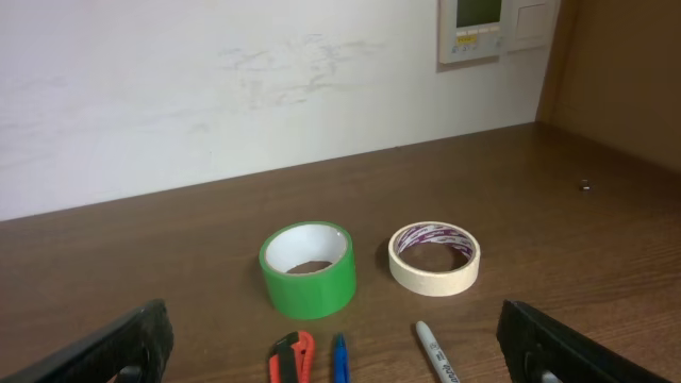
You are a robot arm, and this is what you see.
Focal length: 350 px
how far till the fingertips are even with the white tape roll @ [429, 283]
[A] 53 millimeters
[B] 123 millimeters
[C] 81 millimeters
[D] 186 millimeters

D

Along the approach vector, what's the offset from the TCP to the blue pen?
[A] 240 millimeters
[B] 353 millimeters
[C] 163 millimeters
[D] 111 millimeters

D

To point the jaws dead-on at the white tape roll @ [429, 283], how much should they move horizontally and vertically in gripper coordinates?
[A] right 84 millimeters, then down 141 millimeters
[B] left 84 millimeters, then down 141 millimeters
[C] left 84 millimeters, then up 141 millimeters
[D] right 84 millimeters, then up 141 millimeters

A

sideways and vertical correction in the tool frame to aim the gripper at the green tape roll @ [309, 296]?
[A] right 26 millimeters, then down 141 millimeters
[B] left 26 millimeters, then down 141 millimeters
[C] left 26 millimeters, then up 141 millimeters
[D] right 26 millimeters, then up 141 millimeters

B

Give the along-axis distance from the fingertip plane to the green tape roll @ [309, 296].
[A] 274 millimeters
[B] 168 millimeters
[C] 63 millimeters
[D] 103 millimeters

B

